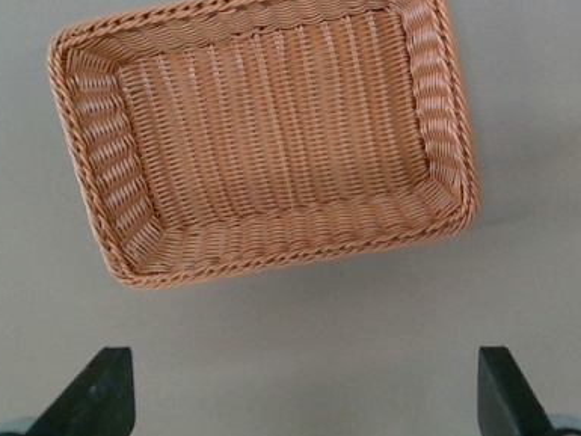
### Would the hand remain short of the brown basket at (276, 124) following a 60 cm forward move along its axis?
no

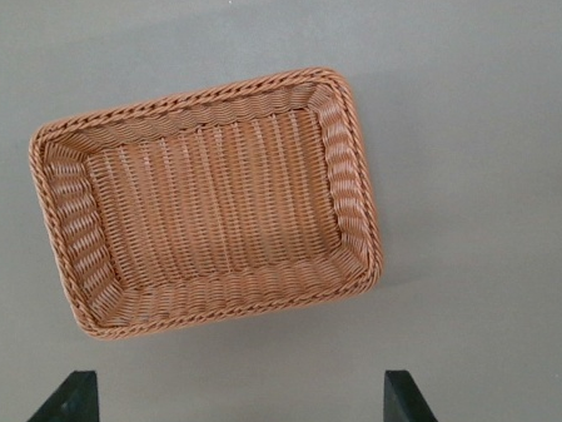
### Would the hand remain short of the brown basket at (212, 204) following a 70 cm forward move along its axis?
no

